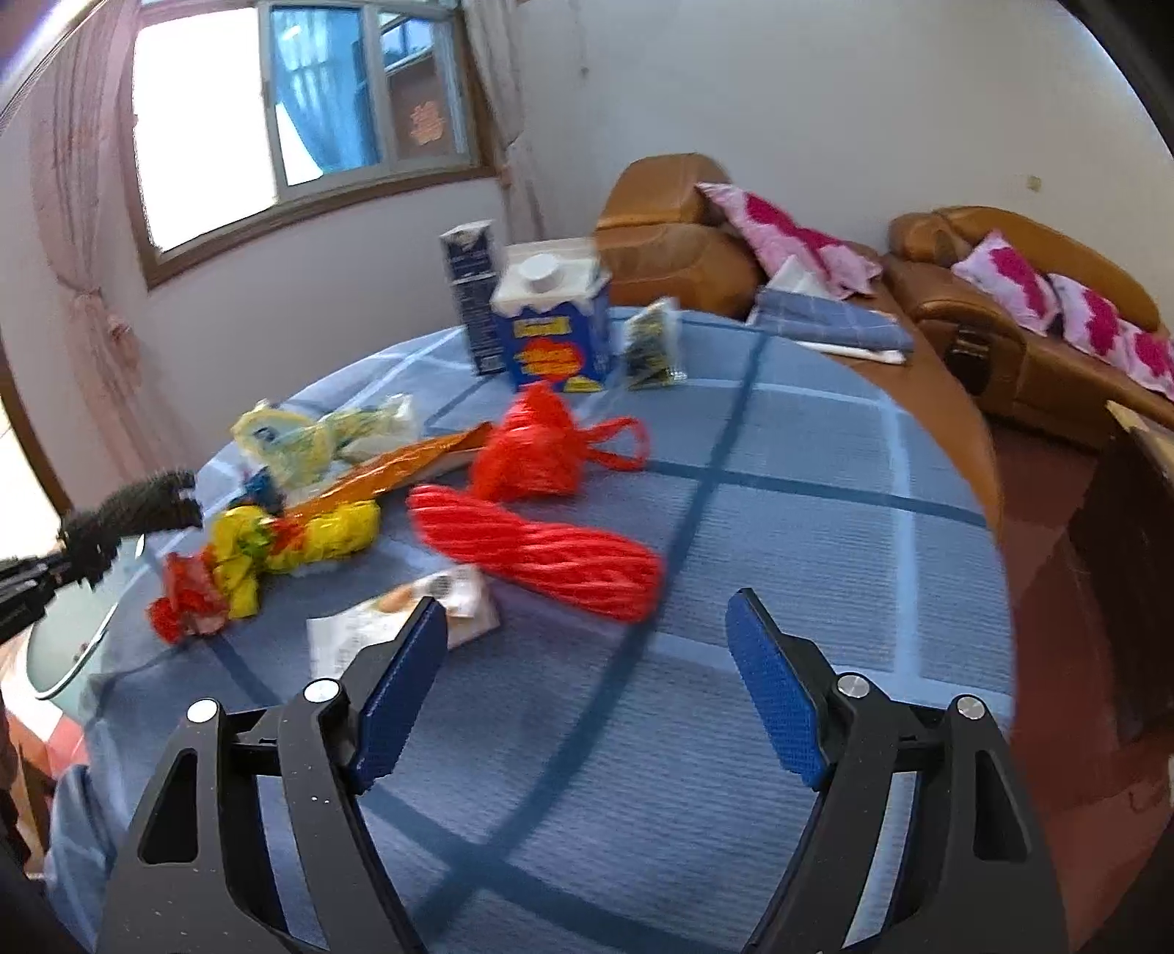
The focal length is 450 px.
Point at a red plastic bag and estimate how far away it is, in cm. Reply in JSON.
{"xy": [536, 452], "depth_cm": 22.0}
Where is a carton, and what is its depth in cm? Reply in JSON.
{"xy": [552, 319], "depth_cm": 30.9}
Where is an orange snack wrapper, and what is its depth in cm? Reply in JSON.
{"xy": [393, 468], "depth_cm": 24.9}
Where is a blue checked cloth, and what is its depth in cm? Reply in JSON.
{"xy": [784, 312], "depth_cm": 93.8}
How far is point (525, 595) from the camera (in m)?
0.192
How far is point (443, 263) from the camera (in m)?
1.861
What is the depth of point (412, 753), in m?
0.135
